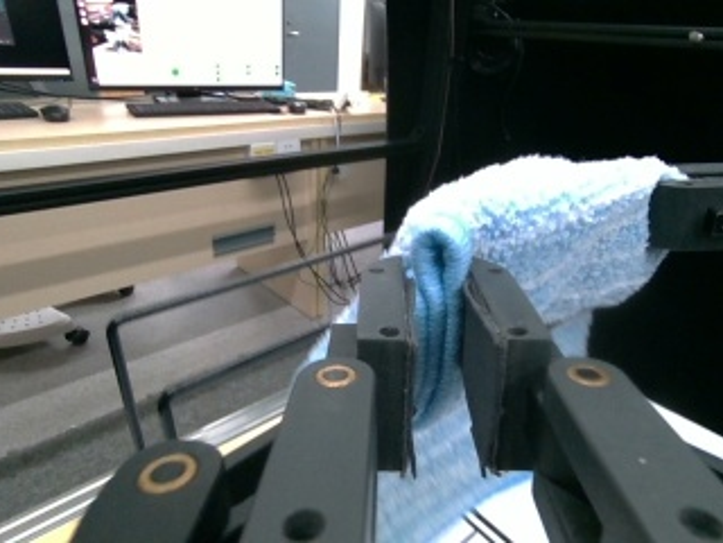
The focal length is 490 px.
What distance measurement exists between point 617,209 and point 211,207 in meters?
1.38

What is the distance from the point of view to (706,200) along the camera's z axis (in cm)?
15.8

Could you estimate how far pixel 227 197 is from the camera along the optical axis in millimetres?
1443

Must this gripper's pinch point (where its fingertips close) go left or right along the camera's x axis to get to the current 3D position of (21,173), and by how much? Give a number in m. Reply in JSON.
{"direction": "left", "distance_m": 0.743}

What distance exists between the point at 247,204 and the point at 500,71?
82.7 cm

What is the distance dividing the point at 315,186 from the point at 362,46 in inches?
152.94

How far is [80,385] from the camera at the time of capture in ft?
4.77

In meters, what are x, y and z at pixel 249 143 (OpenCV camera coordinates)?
(-0.312, -0.358, 1.389)

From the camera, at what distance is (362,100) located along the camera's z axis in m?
1.85

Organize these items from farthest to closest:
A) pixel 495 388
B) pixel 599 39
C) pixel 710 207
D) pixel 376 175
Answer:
pixel 376 175, pixel 599 39, pixel 710 207, pixel 495 388

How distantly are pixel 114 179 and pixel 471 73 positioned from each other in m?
0.98

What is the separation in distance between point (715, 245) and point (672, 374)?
1242 mm

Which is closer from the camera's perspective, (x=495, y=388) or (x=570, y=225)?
(x=495, y=388)

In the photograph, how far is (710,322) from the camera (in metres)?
1.09

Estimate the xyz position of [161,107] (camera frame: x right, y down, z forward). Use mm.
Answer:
(-578, -475, 1440)

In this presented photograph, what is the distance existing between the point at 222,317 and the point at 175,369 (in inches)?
12.79

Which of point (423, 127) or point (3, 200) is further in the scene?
point (423, 127)

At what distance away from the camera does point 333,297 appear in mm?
1903

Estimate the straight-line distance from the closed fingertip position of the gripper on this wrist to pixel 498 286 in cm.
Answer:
2.4

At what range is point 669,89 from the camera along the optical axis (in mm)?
1059

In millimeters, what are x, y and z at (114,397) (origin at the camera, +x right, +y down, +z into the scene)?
(-701, 357, 1415)

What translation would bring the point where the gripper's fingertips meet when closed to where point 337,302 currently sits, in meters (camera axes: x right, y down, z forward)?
(-0.103, 0.110, 1.793)

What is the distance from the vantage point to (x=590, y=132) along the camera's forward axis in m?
1.23

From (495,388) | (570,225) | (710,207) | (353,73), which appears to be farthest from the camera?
(353,73)

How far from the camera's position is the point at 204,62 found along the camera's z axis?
1.57 m

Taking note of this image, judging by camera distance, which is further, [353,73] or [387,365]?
[353,73]

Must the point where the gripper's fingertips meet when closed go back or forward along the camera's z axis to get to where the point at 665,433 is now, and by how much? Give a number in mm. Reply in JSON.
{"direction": "back", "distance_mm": 58}
